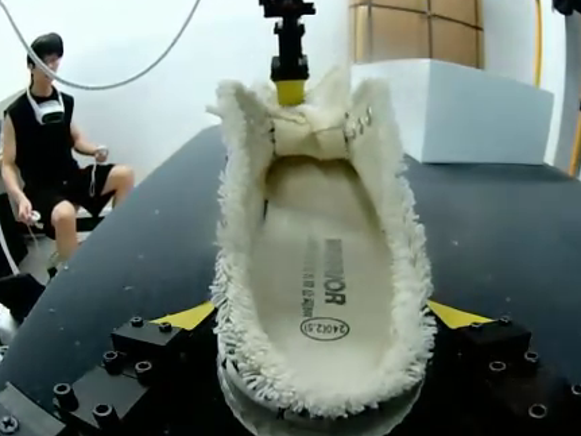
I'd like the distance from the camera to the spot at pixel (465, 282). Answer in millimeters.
142
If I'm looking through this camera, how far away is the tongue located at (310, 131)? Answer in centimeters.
18.4
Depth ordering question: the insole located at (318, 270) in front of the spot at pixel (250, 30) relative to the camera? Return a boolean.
True
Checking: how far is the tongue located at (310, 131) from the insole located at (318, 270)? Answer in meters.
0.099
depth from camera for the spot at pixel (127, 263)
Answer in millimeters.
171
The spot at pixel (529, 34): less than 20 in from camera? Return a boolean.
False
